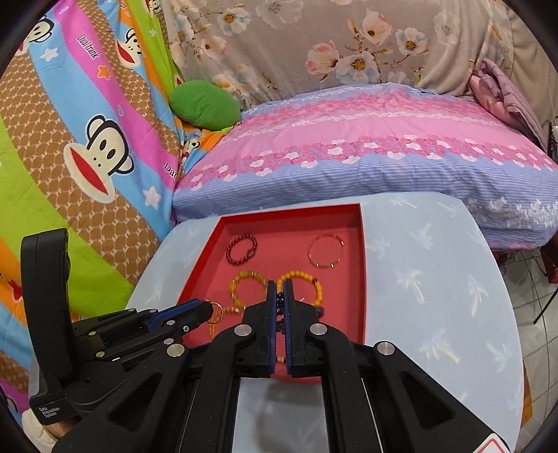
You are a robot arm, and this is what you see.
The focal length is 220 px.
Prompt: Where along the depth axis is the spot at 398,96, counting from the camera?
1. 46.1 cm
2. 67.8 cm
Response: 2. 67.8 cm

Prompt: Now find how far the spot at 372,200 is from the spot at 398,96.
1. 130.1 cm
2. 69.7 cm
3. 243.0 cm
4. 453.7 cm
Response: 2. 69.7 cm

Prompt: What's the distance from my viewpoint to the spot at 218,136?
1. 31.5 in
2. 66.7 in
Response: 1. 31.5 in

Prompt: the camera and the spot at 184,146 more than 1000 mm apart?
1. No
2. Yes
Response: 1. No

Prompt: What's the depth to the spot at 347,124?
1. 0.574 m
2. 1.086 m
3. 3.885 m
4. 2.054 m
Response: 1. 0.574 m

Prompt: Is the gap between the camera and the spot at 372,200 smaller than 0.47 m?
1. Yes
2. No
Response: 1. Yes

